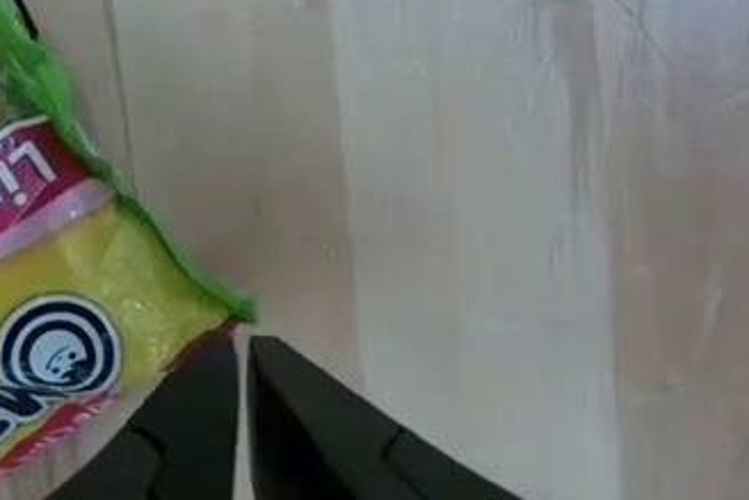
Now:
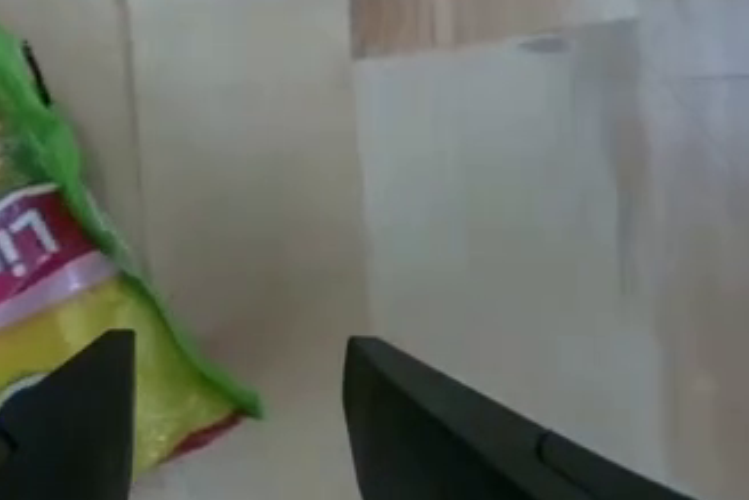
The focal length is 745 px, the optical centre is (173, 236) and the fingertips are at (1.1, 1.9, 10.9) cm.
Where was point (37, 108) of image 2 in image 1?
[24, 41]
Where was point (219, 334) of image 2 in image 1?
[210, 245]
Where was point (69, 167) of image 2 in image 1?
[59, 98]
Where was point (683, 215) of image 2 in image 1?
[629, 115]
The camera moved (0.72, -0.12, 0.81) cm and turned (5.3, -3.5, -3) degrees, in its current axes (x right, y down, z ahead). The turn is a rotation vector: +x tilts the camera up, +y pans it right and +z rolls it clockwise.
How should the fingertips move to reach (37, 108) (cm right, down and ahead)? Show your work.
In image 1: (24, 41)
Lens distortion: small
Corrected for the turn = (24, 41) rotated by (-5.3, 3.5, 3) degrees = (82, 109)
Shift in x = 82 − 37 = 45 px
Pixels from centre = 82 − 173 = -91 px
Depth = (focal length × move right − pixels from centre × move ahead) ÷ shift = (745 × 0.72 − (-91) × 0.81) ÷ 45 = (536.4 − (-73.71)) ÷ 45 = 610.11 ÷ 45 = 13.6 cm
Right of the camera = (x − centre x) × depth ÷ focal length = (37 − 173) × 13.6 ÷ 745 = -2.5 cm
Down from the camera = (y − centre y) × depth ÷ focal length = (108 − 236) × 13.6 ÷ 745 = -2.3 cm
From the fingertips = (right, down, depth) − fingertips = (-2.5, -2.3, 13.6) − (1.1, 1.9, 10.9) = (-3.6, -4.2, 2.7) cm
If I closed now, would that point be between the fingertips? no
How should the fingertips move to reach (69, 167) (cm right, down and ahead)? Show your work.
In image 1: (59, 98)
Lens distortion: small
Corrected for the turn = (59, 98) rotated by (-5.3, 3.5, 3) degrees = (112, 165)
Shift in x = 112 − 69 = 43 px
Pixels from centre = 112 − 173 = -61 px
Depth = (focal length × move right − pixels from centre × move ahead) ÷ shift = (745 × 0.72 − (-61) × 0.81) ÷ 43 = (536.4 − (-49.41)) ÷ 43 = 585.81 ÷ 43 = 13.6 cm
Right of the camera = (x − centre x) × depth ÷ focal length = (69 − 173) × 13.6 ÷ 745 = -1.9 cm
Down from the camera = (y − centre y) × depth ÷ focal length = (167 − 236) × 13.6 ÷ 745 = -1.3 cm
From the fingertips = (right, down, depth) − fingertips = (-1.9, -1.3, 13.6) − (1.1, 1.9, 10.9) = (-3.0, -3.2, 2.7) cm
If I closed now, would that point be between the fingertips? no
